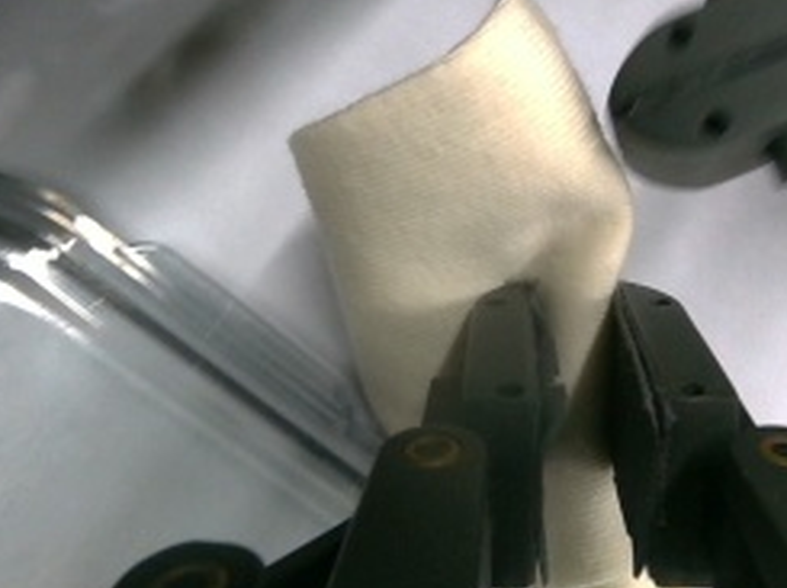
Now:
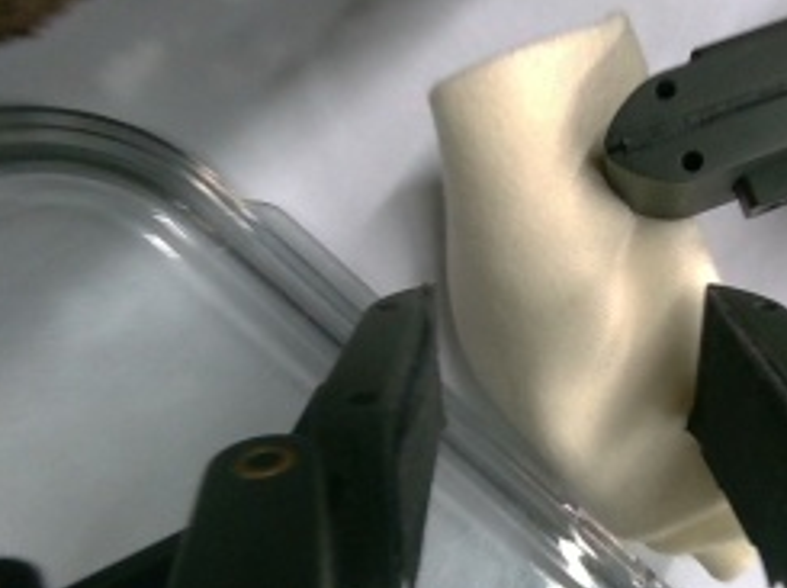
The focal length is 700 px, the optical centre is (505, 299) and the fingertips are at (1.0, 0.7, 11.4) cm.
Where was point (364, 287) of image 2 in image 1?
[267, 326]
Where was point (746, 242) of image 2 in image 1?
[737, 233]
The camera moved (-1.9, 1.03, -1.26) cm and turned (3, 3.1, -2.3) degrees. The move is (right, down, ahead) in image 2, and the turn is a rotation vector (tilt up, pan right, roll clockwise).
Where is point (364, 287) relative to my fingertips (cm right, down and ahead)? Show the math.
Same point in image 1: (267, 326)
Lens distortion: small
With the camera's turn undone = (267, 326) rotated by (-3, -3.1, 2.3) degrees = (221, 353)
Shift in x = 221 - 364 = -143 px
Pixels from centre = 221 - 505 = -284 px
Depth = (focal length · move right - pixels from centre · move ahead) / shift = (700 · (-1.9) - (-284) · (-1.26)) / (-143) = (-1330 - 357.84) / (-143) = -1687.84 / (-143) = 11.8 cm
Right of the camera = (x - centre x) · depth / focal length = (364 - 505) · 11.8 / 700 = -2.4 cm
Down from the camera = (y - centre y) · depth / focal length = (287 - 299) · 11.8 / 700 = -0.2 cm
Offset = (right, down, depth) - fingertips = (-2.4, -0.2, 11.8) - (1.0, 0.7, 11.4) = (-3.4, -0.9, 0.4) cm
Is that point where the fingertips would close? maybe
